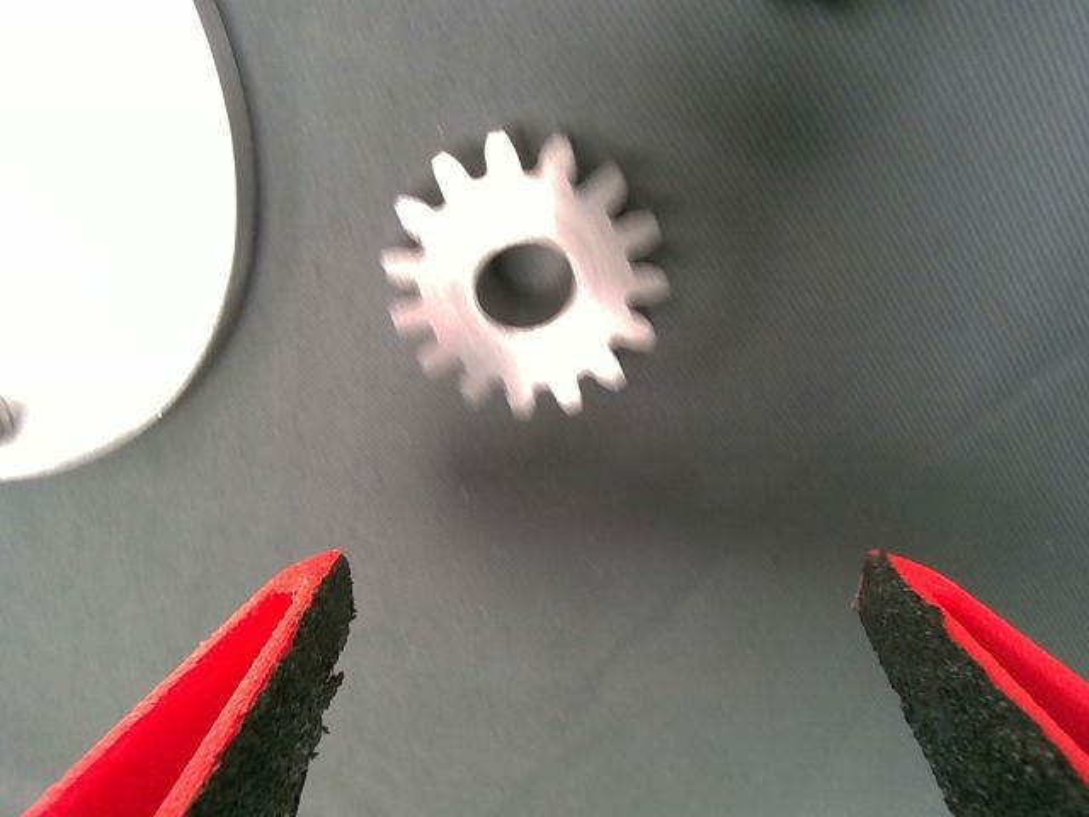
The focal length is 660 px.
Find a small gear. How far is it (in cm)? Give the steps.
Position in the image: (507, 208)
Edges: (504, 134), (542, 388)
Size in pixels = √((542 - 504)² + (388 - 134)²) = 257 px
Real size ≈ 4.2 cm
Depth = focal length × real size / size in pixels = 660 × 4.2 / 257 = 10.8 cm
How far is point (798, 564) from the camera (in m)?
0.150
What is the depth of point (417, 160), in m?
0.109
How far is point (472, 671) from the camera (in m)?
0.168
